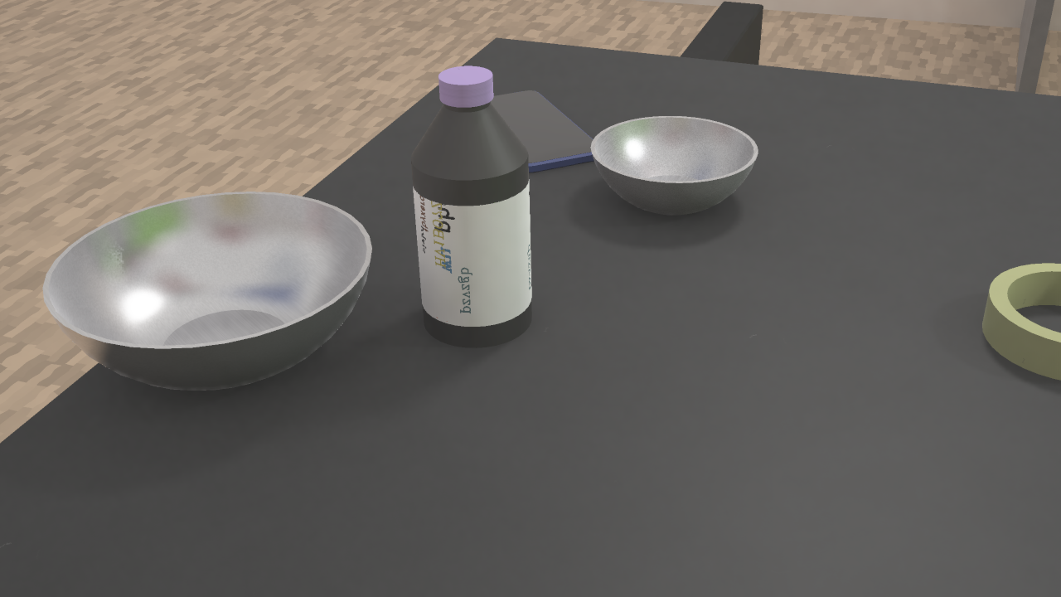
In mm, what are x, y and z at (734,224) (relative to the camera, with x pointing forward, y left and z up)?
(838, -144, 52)

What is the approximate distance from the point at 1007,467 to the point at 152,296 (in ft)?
1.651

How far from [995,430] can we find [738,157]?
313mm

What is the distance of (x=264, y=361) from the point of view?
63.0 centimetres

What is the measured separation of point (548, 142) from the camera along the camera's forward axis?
3.113 feet

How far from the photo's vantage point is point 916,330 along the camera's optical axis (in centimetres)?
71.4

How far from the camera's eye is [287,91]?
2.827m

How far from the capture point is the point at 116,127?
2657mm

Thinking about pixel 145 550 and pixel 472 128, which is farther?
pixel 472 128

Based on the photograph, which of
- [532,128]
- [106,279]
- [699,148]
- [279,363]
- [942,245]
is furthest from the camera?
[532,128]

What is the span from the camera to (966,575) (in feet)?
1.763

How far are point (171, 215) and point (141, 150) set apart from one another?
75.18 inches

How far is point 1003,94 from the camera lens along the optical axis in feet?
3.407

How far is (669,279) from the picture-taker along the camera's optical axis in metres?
0.773

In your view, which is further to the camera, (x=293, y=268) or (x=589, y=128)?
(x=589, y=128)

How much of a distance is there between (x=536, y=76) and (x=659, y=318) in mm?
436

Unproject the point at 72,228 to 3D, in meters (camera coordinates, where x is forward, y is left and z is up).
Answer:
(2.231, 0.862, 0.132)
